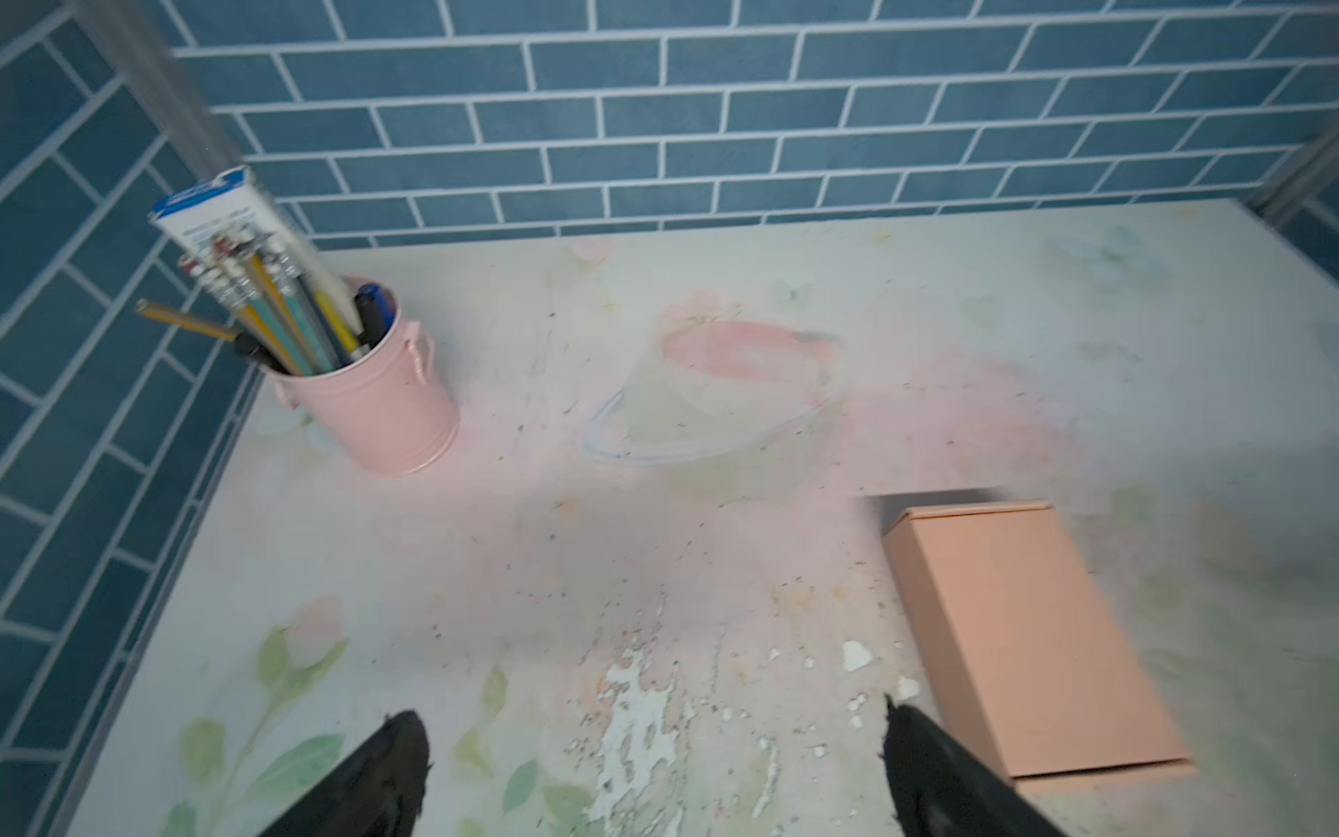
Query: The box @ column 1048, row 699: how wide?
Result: Just about 4.8 inches.
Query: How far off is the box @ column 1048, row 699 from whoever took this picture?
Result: Its depth is about 10.5 inches.
